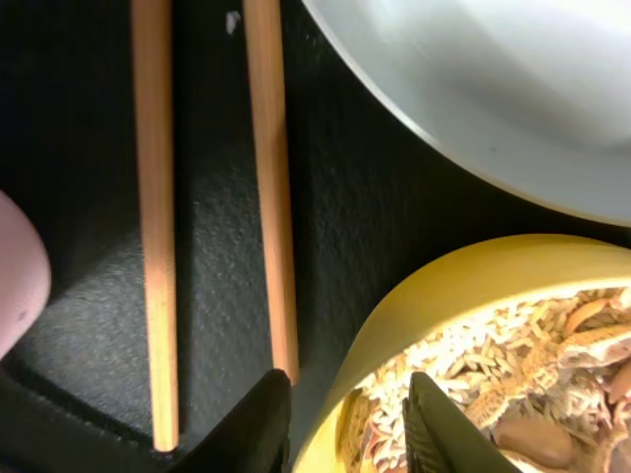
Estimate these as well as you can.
[request] Which object has the greater depth, the surface at (274,392) or the surface at (484,415)? Answer in a sentence.
[reply] Ranking the surface at (274,392) and the surface at (484,415) by depth, the farther comes out as the surface at (484,415).
[request] Can you tell if the surface at (167,314) is more than 5 cm away from the camera? Answer yes or no.
[reply] Yes
[request] Along the viewing direction, how far away is the surface at (195,377)? Answer in a sentence.
[reply] The surface at (195,377) lies at roughly 14.3 cm from the camera.
